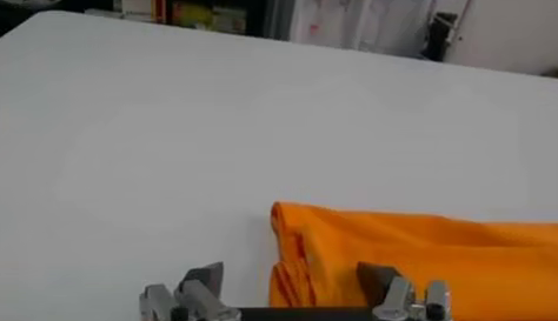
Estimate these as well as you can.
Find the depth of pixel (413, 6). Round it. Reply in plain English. The photo places pixel (413, 6) at a depth of 188 cm.
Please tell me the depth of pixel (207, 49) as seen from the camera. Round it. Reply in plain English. The distance between the lens and pixel (207, 49) is 53 cm.
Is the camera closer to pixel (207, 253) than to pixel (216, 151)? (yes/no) Yes
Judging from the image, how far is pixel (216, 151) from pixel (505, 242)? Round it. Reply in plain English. As the crow flies, pixel (216, 151) to pixel (505, 242) is 24 cm.
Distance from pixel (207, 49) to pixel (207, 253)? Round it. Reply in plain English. The distance from pixel (207, 253) to pixel (207, 49) is 36 cm.
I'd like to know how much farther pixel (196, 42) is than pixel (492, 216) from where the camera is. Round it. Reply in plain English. The front-to-back separation from pixel (492, 216) back to pixel (196, 42) is 23 cm.
